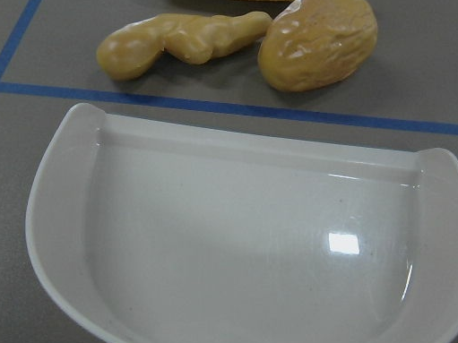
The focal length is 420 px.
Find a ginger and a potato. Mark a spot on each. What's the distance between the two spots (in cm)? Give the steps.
Ginger: pixel (196, 39), depth ≈ 30.0 cm
Potato: pixel (320, 39), depth ≈ 27.4 cm
Gap in the image plane ≈ 8.4 cm
Depth gap = 30.0 - 27.4 = 2.6 cm
Total distance = sqrt(gap in the image plane^2 + depth gap^2) = sqrt(8.4^2 + 2.6^2) = 8.8 cm
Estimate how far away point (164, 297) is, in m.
0.226
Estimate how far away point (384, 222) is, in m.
0.256
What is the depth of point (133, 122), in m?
0.283
